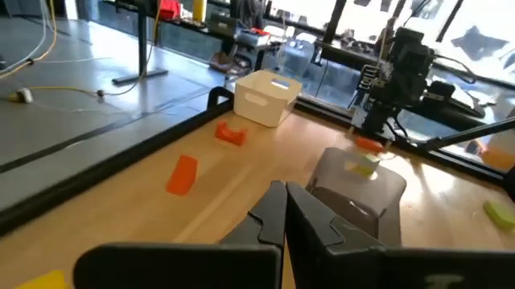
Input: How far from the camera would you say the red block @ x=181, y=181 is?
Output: 40 centimeters
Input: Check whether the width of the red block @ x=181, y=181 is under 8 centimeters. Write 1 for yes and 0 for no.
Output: 1
